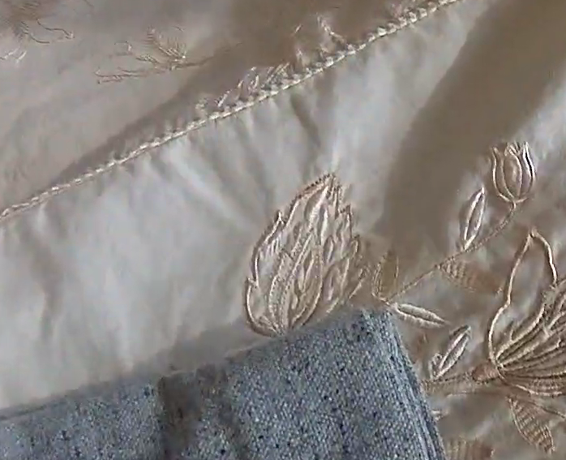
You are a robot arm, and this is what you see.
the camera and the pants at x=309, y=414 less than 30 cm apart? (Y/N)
Y.
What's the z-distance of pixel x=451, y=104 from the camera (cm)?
17.7 cm.
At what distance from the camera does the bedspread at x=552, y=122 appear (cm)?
15.7 cm.
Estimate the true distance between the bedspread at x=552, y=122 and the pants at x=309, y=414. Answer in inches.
4.1 in.
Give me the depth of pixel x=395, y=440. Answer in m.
0.129 m.
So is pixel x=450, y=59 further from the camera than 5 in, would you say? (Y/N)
Y.
